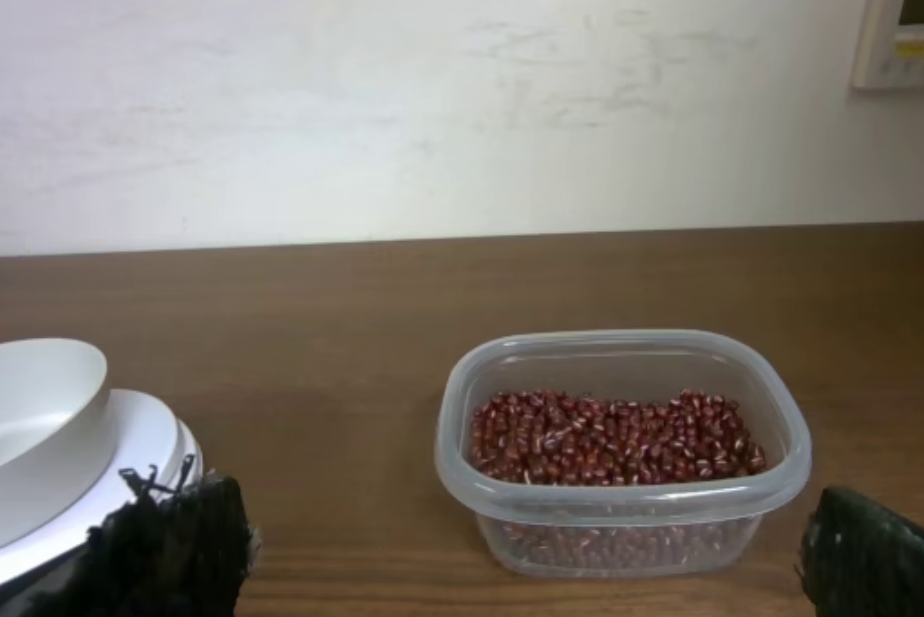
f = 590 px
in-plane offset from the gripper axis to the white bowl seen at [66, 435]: 0.20 m to the left and 0.09 m down
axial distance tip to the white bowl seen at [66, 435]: 0.13 m
